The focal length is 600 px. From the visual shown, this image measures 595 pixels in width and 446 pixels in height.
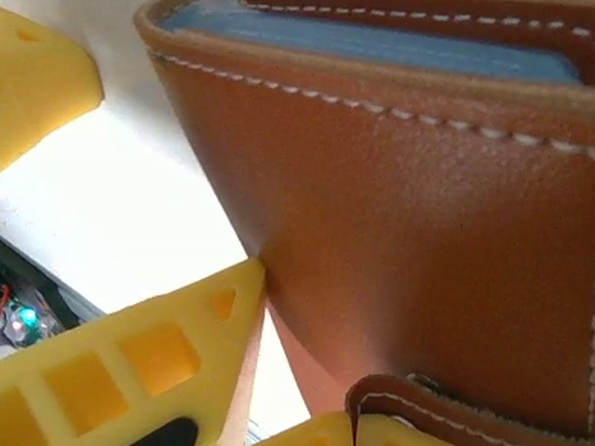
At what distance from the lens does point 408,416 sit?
0.286 ft

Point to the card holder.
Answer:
(443, 197)

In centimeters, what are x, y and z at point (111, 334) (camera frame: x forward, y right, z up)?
(9.2, -2.8, -1.7)

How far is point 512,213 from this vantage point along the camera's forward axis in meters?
0.06

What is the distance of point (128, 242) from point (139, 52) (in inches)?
3.85

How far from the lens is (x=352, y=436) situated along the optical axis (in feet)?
0.27

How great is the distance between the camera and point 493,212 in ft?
0.19

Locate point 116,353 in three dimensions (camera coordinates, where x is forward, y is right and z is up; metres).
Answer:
(0.091, -0.027, -0.019)

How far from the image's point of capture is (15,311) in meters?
0.43

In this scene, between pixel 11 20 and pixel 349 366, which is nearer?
pixel 349 366

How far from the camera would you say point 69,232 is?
0.835 feet

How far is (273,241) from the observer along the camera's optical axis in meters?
0.10

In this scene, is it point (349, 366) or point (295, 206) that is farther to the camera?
point (349, 366)

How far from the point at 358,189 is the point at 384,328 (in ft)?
0.09

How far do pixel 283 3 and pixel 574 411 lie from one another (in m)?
0.06

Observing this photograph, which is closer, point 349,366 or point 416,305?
point 416,305

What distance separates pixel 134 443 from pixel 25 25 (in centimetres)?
9.9

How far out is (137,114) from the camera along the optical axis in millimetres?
139
